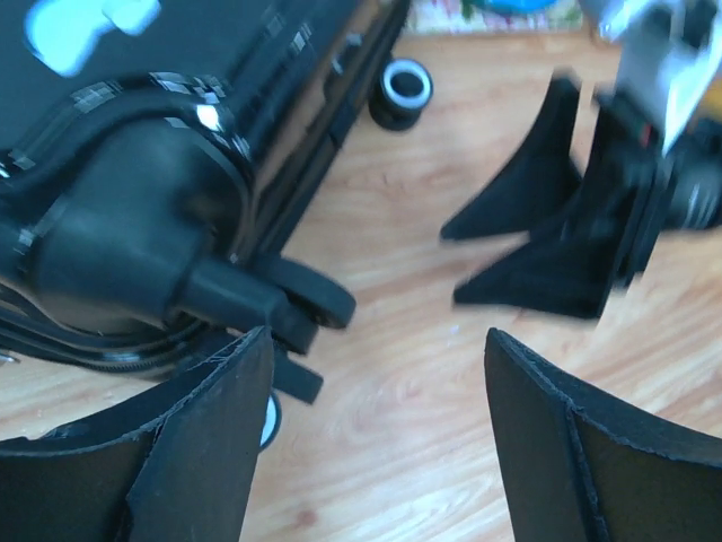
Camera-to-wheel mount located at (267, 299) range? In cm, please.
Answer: 17.0
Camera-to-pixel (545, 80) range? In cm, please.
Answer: 58.5
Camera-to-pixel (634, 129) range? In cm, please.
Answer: 21.8
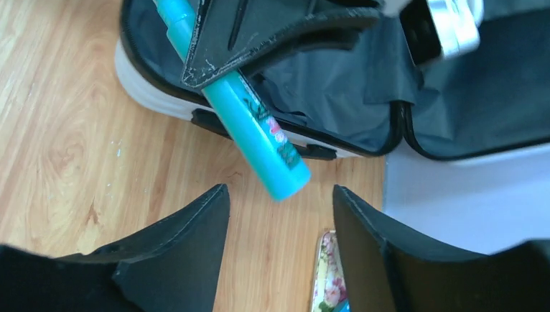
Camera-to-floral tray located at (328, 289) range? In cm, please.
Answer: 51.4
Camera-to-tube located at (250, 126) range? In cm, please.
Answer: 19.4
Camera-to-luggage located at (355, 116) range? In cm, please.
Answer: 53.2
